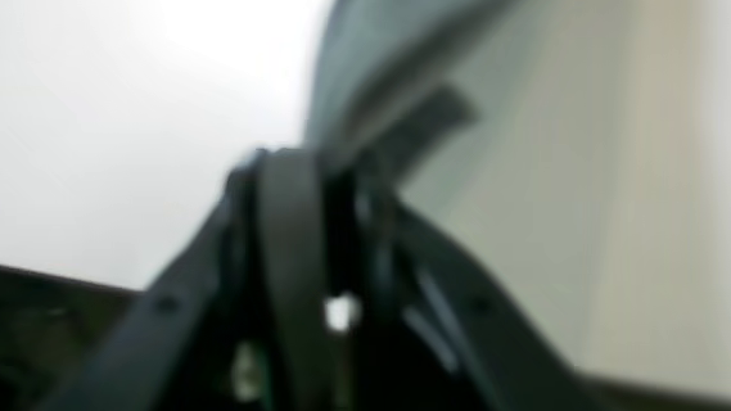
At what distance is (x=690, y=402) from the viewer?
0.599 feet

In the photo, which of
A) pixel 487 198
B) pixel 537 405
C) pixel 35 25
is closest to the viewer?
pixel 537 405

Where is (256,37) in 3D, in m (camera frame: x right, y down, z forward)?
(-0.041, -0.062, 0.264)

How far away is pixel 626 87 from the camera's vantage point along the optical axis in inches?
8.41

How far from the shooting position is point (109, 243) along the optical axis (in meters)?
0.249

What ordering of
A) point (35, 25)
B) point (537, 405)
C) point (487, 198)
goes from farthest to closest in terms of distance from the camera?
point (35, 25)
point (487, 198)
point (537, 405)

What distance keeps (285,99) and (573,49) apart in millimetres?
96

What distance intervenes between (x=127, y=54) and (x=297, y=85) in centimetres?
7.7

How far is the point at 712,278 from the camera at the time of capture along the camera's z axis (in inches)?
7.40

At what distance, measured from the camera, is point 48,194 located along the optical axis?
26.4 centimetres

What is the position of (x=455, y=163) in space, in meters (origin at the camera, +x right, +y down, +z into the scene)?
(0.027, -0.012, 0.218)

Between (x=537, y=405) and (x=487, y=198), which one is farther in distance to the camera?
(x=487, y=198)

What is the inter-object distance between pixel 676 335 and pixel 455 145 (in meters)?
0.082

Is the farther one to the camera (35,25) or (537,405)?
(35,25)

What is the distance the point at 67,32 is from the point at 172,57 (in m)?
0.054

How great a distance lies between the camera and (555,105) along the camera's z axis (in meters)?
0.217

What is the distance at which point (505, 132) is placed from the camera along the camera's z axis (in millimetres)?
218

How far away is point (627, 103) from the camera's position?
8.34 inches

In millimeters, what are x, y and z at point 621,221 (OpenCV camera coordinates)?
(70, 5, 199)

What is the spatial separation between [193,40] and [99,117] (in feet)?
0.154

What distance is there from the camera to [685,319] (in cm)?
18.6
